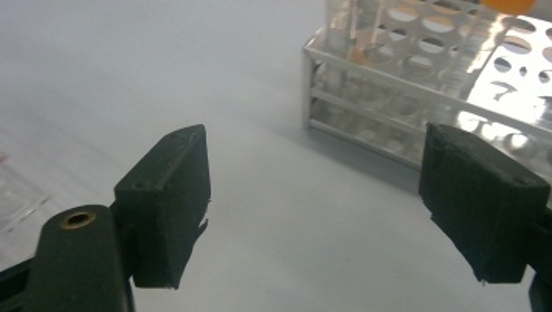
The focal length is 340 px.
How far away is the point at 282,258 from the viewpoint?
0.197 m

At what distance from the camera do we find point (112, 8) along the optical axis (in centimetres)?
37.1

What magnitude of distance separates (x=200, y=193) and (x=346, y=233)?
13.4 centimetres

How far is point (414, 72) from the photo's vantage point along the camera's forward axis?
181 mm

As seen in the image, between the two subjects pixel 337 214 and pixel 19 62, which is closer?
pixel 337 214

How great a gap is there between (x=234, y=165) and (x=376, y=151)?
9.9 cm

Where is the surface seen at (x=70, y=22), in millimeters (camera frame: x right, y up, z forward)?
(-214, 140, 357)

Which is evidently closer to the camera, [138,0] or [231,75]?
[231,75]

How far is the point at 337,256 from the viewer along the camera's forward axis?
0.643 ft

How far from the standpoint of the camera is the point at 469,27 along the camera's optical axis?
20.3 centimetres

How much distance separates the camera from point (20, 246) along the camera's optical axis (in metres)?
0.208

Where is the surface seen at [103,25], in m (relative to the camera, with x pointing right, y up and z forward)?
(-0.178, 0.135, 0.352)

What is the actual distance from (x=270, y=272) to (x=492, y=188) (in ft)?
0.473

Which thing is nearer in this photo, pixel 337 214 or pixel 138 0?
pixel 337 214

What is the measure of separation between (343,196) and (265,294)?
0.078 meters

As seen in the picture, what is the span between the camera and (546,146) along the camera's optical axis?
0.540 ft

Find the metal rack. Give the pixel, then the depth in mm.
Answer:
(425, 89), 174 mm

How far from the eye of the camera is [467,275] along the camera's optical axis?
18.5 cm
